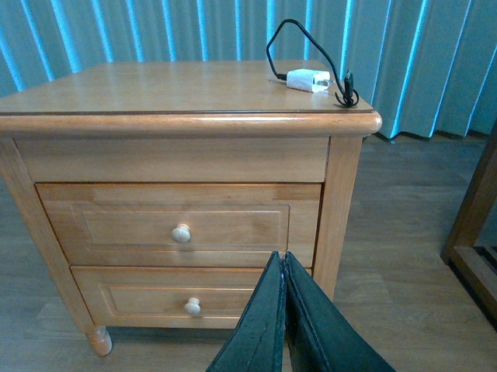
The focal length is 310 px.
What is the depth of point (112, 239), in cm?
44.3
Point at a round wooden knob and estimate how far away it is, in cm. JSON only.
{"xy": [180, 234], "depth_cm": 41.0}
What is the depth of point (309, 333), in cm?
6.5
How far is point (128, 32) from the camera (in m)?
1.26
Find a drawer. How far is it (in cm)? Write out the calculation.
Position in the image: (107, 225)
Edges: (52, 225), (316, 225)
Apparent span = 316 - 52 = 264 px
True span ≈ 36.8 cm
Distance = focal length × true span / apparent span = 310 × 36.8 / 264 = 43.2 cm
